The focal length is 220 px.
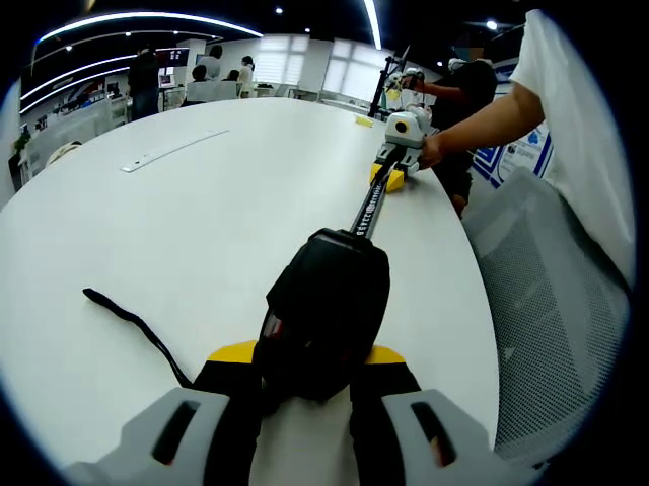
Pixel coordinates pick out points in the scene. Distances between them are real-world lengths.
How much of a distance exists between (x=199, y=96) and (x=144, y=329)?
1900mm

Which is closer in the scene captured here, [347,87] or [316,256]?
[316,256]

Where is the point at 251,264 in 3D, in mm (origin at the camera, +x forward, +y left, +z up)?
(174, 53, -14)

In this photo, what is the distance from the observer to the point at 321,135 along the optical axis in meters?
0.565

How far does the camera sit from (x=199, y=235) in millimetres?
183

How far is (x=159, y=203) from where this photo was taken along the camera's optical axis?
204mm

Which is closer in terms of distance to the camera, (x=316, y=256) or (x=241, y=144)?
(x=316, y=256)

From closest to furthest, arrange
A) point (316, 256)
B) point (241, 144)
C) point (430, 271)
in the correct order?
point (316, 256) → point (430, 271) → point (241, 144)

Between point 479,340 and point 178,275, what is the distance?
29.1 centimetres

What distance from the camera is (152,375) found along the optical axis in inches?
3.45

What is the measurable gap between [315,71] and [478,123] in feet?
18.267

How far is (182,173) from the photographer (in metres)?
0.262

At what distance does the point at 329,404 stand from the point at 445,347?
0.116 metres

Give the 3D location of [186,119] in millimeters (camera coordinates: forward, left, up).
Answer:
(522, 429, 425)

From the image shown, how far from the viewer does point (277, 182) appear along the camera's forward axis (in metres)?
0.287

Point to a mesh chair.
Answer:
(553, 315)

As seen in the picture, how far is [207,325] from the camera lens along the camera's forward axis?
126 millimetres

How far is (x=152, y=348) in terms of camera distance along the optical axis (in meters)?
0.100
